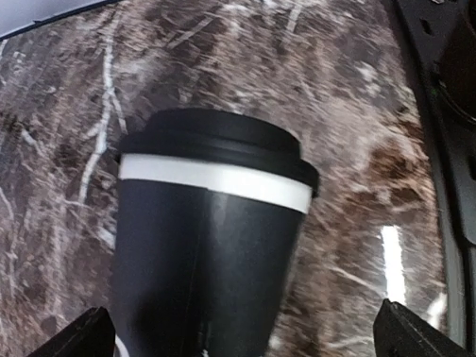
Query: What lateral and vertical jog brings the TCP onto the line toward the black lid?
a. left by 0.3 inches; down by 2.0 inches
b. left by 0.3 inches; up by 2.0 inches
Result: b. left by 0.3 inches; up by 2.0 inches
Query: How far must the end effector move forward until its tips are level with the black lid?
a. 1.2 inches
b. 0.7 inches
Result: a. 1.2 inches
